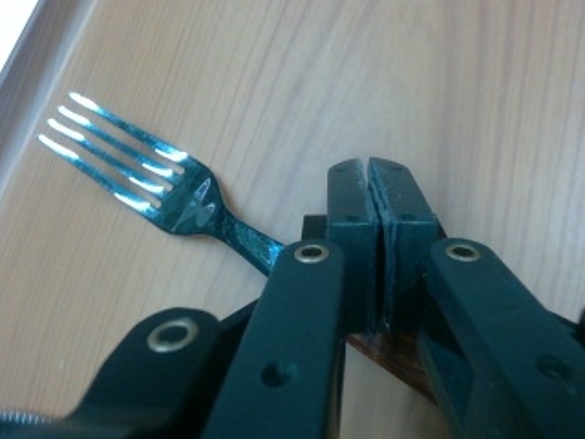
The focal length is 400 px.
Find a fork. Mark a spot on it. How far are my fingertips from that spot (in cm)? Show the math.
Where the fingertips would meet: at (361, 202), depth ≈ 10.8 cm
Fork: at (172, 196), depth ≈ 12.6 cm
Ahead = object depth − fingertip depth = 12.6 − 10.8 = 1.8 cm
Right of the fingertips ≈ -5.9 cm
Down from the fingertips ≈ -0.3 cm
Total distance = √(ahead² + right² + down²) = √(1.8² + (-5.9)² + (-0.3)²) = 6.2 cm
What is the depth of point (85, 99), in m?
0.147
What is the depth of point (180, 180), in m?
0.127
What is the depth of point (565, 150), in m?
0.104
